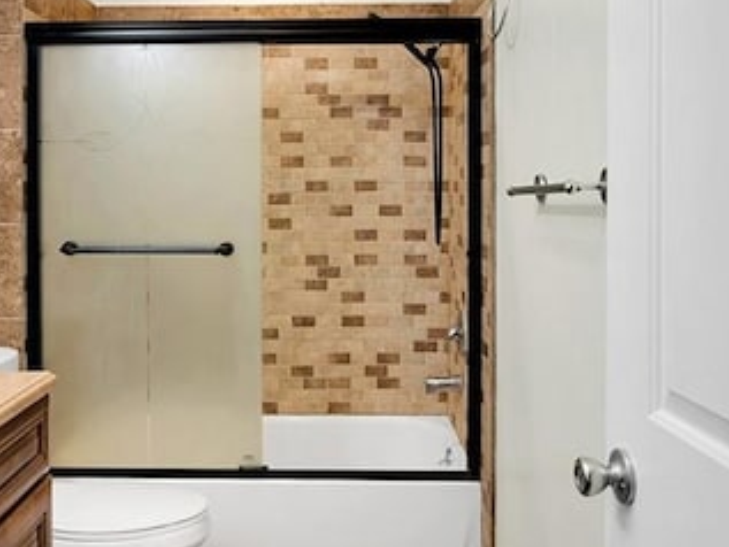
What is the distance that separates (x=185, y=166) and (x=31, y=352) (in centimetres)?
79

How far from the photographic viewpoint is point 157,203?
300 cm

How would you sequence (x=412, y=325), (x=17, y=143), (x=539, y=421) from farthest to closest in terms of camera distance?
(x=412, y=325)
(x=17, y=143)
(x=539, y=421)

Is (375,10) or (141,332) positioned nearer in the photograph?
(141,332)

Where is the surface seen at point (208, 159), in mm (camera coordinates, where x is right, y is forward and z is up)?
(-518, 3006, 376)

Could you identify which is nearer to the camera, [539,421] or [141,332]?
[539,421]

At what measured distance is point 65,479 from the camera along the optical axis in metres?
2.96

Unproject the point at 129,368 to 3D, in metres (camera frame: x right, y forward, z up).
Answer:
(-0.78, 3.05, -0.32)

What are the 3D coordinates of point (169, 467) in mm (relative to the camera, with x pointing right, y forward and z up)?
(-652, 3071, -642)

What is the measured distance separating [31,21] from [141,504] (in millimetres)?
1576

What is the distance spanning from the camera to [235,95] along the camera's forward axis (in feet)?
9.89

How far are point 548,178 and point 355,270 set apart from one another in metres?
1.76

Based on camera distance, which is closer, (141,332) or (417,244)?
(141,332)

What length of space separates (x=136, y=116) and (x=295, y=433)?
159 cm

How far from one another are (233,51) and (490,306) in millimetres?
1175

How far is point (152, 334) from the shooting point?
3.04 meters

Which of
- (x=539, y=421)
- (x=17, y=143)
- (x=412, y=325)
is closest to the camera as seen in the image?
(x=539, y=421)

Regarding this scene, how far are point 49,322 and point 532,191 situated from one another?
1.73 meters

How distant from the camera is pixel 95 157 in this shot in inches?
117

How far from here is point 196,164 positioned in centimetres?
300

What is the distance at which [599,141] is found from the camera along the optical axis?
1.76 metres

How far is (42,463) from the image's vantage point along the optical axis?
1676 millimetres

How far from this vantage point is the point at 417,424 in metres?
3.78
